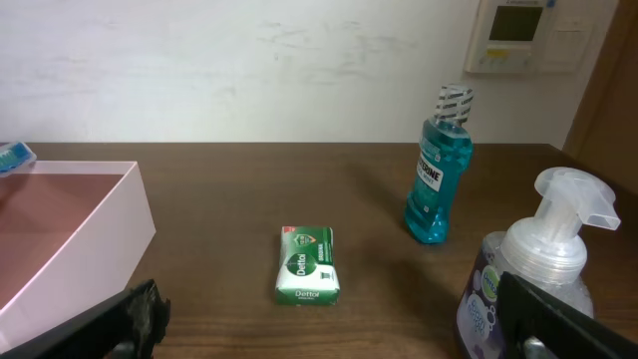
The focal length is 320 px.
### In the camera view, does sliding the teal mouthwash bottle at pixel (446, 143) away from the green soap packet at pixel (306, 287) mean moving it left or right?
right

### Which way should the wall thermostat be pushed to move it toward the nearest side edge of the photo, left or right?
right

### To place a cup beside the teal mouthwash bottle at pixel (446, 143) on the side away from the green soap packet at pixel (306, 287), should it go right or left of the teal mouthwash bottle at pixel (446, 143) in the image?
right

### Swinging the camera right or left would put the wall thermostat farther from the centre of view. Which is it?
left

